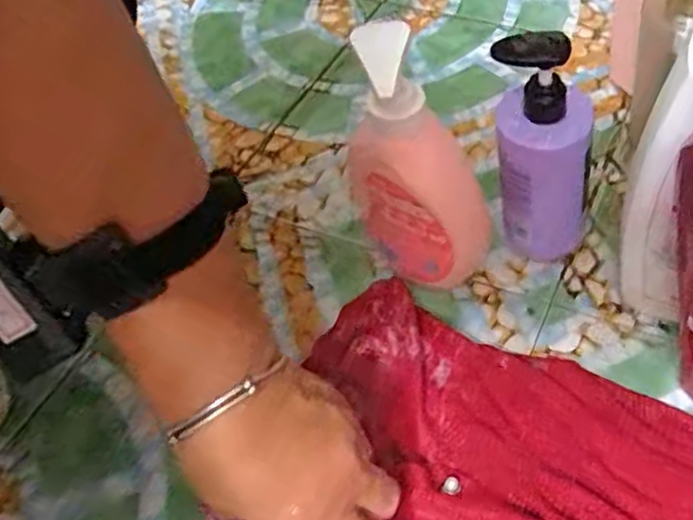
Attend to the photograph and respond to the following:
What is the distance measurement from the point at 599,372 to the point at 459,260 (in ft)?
0.385

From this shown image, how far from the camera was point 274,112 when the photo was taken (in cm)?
65.5

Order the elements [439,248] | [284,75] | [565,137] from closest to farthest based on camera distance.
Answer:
[565,137] → [439,248] → [284,75]

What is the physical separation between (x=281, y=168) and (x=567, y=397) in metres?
0.315

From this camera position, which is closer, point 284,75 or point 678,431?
point 678,431

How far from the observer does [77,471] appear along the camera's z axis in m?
0.505

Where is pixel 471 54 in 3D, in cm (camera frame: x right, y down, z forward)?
(12.3, -20.4, 64.7)

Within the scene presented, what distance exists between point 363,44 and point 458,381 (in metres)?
0.224

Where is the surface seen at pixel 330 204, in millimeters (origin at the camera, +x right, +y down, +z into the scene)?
(-9, -47, 572)

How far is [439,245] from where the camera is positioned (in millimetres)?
440

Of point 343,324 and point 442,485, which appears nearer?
point 442,485

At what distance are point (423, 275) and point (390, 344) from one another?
0.052 meters

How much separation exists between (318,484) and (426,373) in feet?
0.430

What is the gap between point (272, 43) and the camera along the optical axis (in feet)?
2.345

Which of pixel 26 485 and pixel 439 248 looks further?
pixel 26 485

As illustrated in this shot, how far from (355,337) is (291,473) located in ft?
0.518

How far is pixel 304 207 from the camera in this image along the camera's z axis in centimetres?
57.6

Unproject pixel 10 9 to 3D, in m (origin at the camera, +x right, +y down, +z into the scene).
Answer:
(-0.122, -0.097, 0.287)

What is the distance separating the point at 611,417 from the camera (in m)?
0.408

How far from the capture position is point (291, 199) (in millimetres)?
583

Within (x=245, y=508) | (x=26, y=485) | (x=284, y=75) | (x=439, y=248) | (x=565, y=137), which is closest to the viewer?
(x=245, y=508)

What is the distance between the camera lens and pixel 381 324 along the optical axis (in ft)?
1.611

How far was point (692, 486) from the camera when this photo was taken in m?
0.371
